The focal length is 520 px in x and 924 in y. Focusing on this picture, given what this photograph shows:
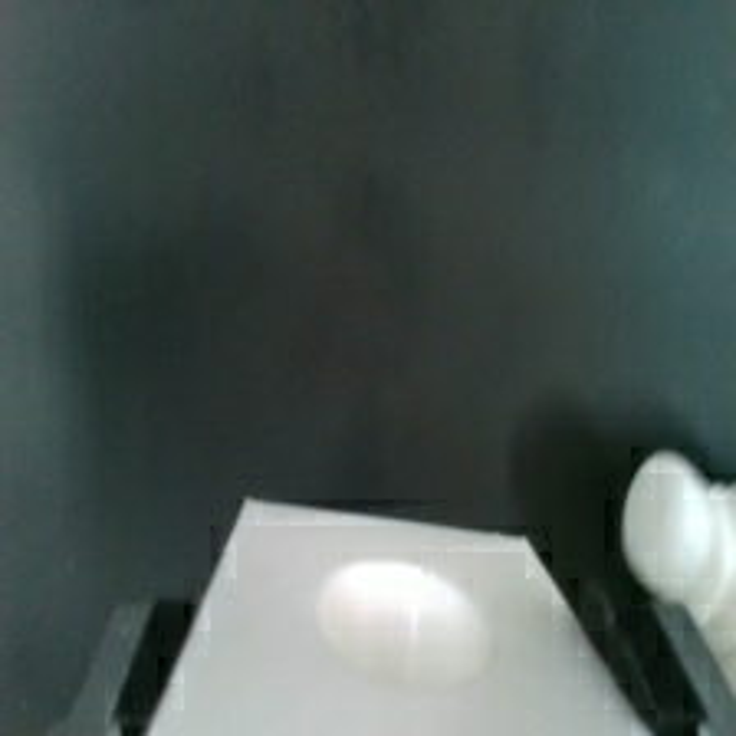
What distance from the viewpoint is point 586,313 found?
5.64 inches

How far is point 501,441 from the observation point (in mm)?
145

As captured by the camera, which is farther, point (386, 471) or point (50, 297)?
point (386, 471)

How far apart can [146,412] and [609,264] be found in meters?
0.12

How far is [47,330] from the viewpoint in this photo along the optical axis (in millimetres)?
114

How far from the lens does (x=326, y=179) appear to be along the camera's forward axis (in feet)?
0.40

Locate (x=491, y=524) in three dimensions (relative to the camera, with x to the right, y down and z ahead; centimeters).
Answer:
(3.4, 2.6, 14.9)

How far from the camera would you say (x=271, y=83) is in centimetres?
11.5

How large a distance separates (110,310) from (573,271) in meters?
0.12

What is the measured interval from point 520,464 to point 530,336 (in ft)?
0.07

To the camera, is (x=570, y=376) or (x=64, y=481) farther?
(x=570, y=376)

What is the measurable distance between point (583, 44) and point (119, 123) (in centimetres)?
10.8

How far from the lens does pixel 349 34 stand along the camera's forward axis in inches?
4.59

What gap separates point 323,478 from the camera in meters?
0.14

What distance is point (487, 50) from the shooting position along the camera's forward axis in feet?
0.41

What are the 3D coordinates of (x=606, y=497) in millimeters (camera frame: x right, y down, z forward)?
(70, 23, 157)

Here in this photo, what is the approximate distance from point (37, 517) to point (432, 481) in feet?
0.32

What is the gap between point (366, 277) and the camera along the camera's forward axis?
127 millimetres

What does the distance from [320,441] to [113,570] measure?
5.3 cm

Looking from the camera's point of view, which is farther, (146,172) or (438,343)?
(438,343)

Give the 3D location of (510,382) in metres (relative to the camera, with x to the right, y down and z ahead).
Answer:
(0.038, 0.003, 0.142)
